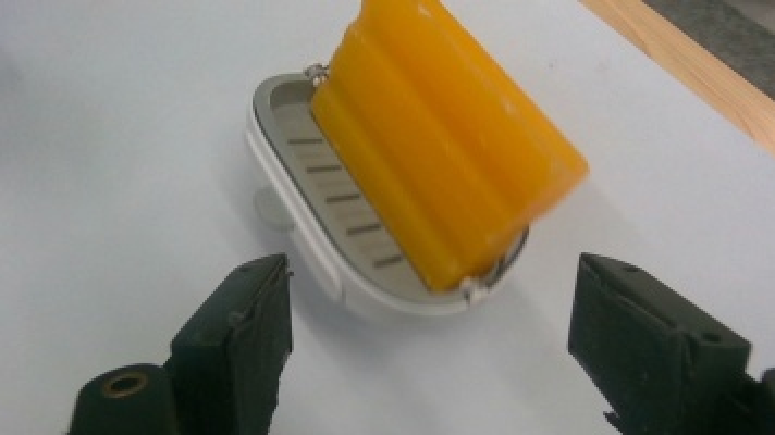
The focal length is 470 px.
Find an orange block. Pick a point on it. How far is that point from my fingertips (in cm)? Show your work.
Where the fingertips would meet: pixel (428, 297), depth ≈ 11.2 cm
Orange block: pixel (460, 159), depth ≈ 17.2 cm
Forward = object depth − fingertip depth = 17.2 − 11.2 = 6.0 cm
Right of the fingertips ≈ 1.7 cm
Down from the fingertips ≈ -4.6 cm
Straight-line distance = √(forward² + right² + down²) = √(6.0² + 1.7² + (-4.6)²) = 7.7 cm
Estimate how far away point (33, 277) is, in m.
0.218
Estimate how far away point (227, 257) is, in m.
0.224
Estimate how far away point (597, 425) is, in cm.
19.8
